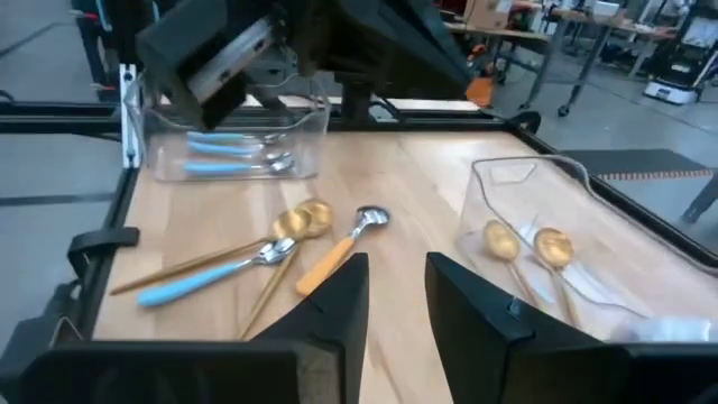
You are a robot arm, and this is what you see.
Operator: Estimate how far from the lens the spot at pixel <158, 308> is. (in meters) Digits only.
Robot: 0.323
Operator: Which is farther out, the spot at pixel <607, 138> or the spot at pixel <562, 210>?
Robot: spot at pixel <607, 138>
Operator: If I'm looking through this camera, how far away is the spot at pixel <42, 167> (meters)? Digits only.
Robot: 1.831
Operator: Any idea how far the spot at pixel <42, 167> is from the spot at pixel <158, 308> (meters)? Digits only.
Robot: 2.110
Operator: Need depth of the spot at pixel <364, 292> from the camera. (in meters) Digits only.
Robot: 0.082
Operator: What is the depth value of the spot at pixel <181, 190> (meters)? Digits only.
Robot: 0.469
Operator: What is the distance between the camera and the spot at pixel <496, 304> (meters)? Digits only.
Robot: 0.071
